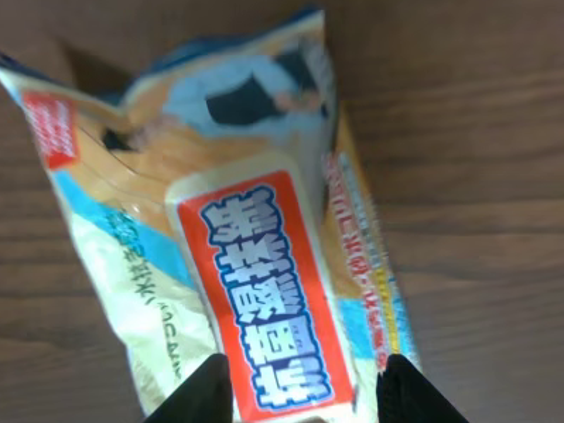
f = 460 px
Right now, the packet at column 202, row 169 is 3.3 inches from the gripper tips.
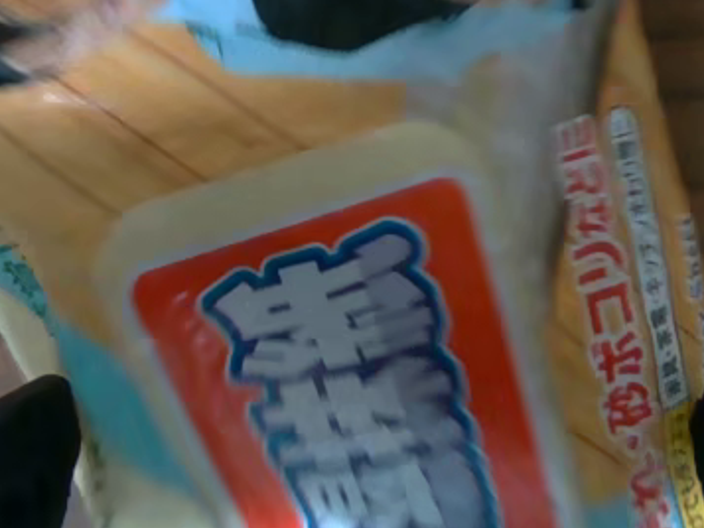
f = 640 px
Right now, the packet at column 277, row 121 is 1.8 inches from the gripper tips.
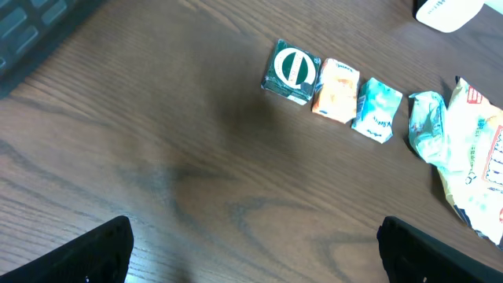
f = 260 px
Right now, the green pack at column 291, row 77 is 9.7 inches from the gripper tips.
